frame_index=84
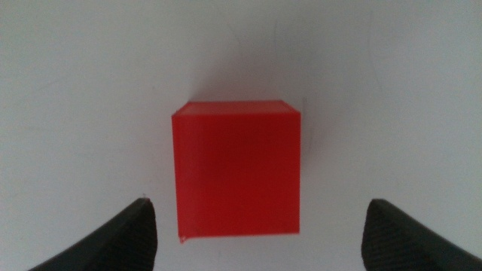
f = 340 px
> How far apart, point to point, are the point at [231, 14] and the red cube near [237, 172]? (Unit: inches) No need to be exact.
3 inches
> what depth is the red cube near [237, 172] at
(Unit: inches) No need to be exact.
5 inches
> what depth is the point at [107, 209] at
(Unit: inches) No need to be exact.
7 inches
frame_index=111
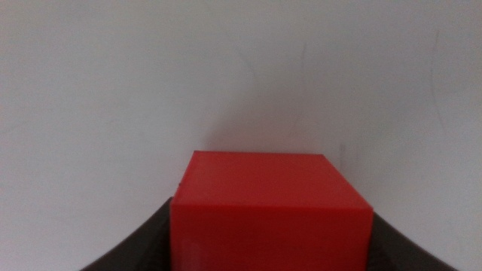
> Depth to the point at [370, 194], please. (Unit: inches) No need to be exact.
5 inches
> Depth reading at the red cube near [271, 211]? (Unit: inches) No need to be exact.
3 inches
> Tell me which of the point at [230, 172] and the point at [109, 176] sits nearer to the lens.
the point at [230, 172]
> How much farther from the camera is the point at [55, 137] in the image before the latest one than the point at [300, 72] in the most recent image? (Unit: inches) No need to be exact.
2 inches
